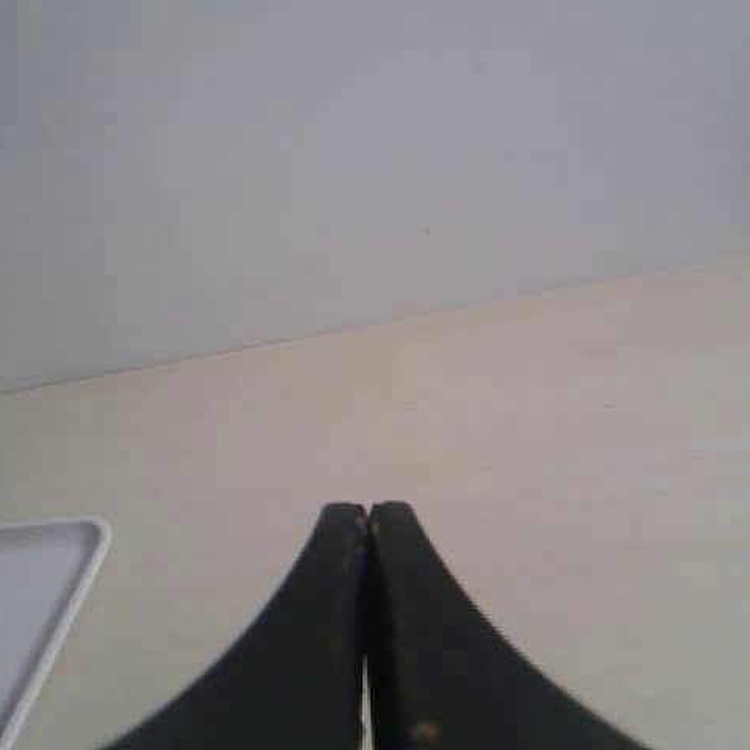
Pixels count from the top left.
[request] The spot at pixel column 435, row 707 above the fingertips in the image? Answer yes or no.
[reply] No.
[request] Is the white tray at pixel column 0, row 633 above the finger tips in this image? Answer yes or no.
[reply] No.
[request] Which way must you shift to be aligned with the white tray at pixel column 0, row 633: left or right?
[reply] Left.
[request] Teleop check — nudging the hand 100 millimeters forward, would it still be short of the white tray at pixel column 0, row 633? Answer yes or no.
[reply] Yes.
